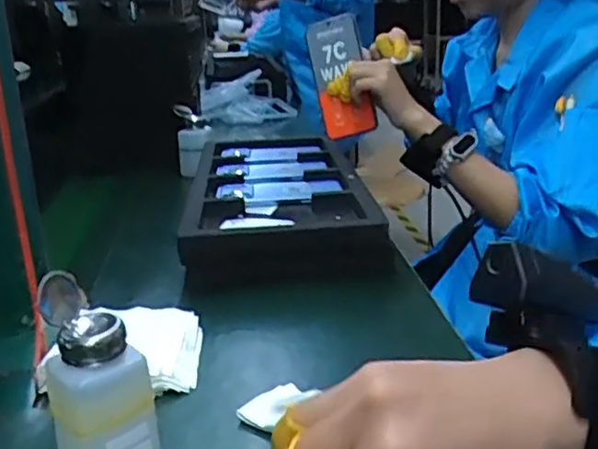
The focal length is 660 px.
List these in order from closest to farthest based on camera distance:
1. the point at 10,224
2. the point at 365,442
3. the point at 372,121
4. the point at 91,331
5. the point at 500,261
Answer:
the point at 365,442 < the point at 500,261 < the point at 91,331 < the point at 10,224 < the point at 372,121

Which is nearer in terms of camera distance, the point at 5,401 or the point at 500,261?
the point at 500,261

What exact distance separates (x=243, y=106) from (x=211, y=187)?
2.221 feet

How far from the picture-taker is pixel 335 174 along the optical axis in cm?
86.1

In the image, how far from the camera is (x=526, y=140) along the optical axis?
31.29 inches

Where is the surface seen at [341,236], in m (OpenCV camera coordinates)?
(0.042, 0.011, 0.653)

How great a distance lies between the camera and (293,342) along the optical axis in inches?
22.26

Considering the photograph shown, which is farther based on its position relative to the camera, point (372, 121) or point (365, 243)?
point (372, 121)

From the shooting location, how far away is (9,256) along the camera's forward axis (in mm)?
491

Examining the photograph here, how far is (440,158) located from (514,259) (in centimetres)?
51.4

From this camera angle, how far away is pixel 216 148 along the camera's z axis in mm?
1040

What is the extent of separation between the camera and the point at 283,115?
1.49m

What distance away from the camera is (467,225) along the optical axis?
0.99m

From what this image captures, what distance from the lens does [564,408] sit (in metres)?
0.27

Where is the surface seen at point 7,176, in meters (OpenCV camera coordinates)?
(-0.212, -0.035, 0.473)

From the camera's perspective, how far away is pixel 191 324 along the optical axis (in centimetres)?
57.5

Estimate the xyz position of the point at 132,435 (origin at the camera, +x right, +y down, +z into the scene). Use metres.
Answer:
(-0.104, 0.131, 0.408)

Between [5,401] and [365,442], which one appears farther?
[5,401]

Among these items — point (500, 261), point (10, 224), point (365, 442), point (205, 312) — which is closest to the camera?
point (365, 442)

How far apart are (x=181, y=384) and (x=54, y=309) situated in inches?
5.82

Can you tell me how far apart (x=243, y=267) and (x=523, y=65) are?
1.386 ft

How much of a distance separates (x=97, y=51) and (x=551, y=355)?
95.6 centimetres

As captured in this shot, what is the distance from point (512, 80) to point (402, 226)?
172.1 centimetres
